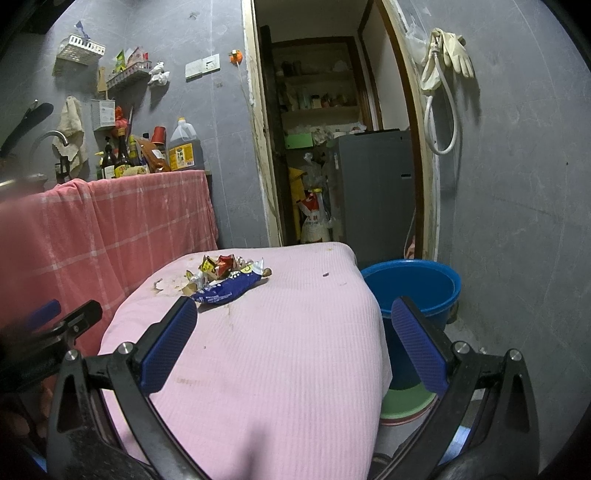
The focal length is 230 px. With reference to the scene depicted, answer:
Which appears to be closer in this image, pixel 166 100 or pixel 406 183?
pixel 166 100

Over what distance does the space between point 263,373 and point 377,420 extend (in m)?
0.121

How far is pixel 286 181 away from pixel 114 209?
140.2 centimetres

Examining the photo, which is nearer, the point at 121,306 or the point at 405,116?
the point at 121,306

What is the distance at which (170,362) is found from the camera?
74mm

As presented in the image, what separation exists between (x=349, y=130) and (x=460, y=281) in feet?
6.356

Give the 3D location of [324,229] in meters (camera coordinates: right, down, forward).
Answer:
(0.273, -0.048, 1.861)

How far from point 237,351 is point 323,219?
5.487ft

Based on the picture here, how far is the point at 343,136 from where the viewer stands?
1.144 m

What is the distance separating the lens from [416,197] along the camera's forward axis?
976 mm

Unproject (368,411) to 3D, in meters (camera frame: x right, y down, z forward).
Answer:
(0.067, 0.154, 0.145)

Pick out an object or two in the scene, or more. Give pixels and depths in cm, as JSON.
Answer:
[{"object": "blue bucket", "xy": [414, 284], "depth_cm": 56.1}, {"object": "blue snack bag", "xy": [227, 290], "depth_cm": 33.6}, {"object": "green basin", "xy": [406, 403], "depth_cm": 43.6}]

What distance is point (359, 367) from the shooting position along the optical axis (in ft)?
0.643

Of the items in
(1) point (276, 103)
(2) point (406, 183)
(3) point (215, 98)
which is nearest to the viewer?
(3) point (215, 98)

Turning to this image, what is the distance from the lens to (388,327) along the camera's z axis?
1.272 feet

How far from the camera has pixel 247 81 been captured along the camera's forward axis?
0.777 meters

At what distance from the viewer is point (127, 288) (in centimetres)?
41.2

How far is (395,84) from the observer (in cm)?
122.2
